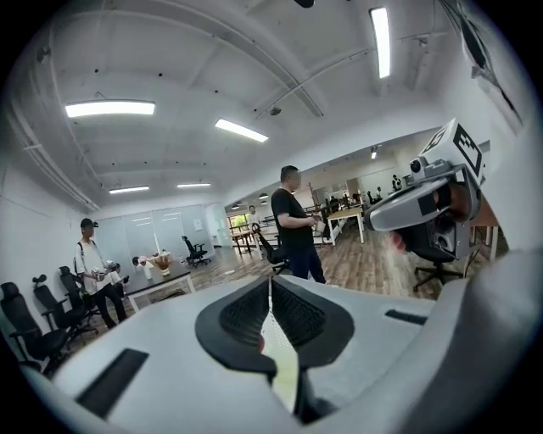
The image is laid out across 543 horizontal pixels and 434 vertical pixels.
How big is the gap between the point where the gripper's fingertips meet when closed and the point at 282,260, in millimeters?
2215

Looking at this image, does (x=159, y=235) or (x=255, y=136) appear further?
(x=159, y=235)

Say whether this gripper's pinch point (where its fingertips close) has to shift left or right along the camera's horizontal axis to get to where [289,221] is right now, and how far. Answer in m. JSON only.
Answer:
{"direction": "right", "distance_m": 0.154}

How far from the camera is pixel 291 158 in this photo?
368.0 centimetres

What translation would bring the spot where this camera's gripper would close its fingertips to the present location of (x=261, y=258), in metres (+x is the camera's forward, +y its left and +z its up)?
(3.382, 0.267, -1.196)

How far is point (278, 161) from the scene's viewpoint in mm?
3945

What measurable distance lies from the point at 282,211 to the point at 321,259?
196.0 cm

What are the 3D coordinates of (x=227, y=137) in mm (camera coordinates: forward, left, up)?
(3279, 1246, 2237)

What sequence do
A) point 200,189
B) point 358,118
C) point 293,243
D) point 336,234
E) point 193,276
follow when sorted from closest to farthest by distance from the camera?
point 293,243, point 358,118, point 193,276, point 336,234, point 200,189

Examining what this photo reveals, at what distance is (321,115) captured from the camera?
272.4 centimetres

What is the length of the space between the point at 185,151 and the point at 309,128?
12.026ft

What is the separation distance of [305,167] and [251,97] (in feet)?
7.395

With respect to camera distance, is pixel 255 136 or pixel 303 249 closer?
pixel 303 249

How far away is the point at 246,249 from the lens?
4.977m

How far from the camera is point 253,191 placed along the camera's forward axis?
485.1 centimetres

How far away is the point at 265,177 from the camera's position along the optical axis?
14.393 ft

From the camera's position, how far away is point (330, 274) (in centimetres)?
190.3

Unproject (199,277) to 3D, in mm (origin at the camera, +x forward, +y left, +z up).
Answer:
(2937, 1880, -1668)

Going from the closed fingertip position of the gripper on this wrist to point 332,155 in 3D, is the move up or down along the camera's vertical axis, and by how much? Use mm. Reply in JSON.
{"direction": "up", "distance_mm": 1608}

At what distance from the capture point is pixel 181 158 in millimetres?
3439

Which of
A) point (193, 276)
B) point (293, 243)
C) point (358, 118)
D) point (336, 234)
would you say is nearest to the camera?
point (293, 243)

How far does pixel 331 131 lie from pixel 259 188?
9.771 feet

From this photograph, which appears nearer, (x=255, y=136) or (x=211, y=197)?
(x=255, y=136)

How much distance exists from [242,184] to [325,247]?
3.905 m

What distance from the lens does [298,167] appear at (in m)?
3.634

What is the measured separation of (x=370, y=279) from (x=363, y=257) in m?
0.728

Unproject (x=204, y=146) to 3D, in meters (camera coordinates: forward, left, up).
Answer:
(3.334, 1.983, 2.069)
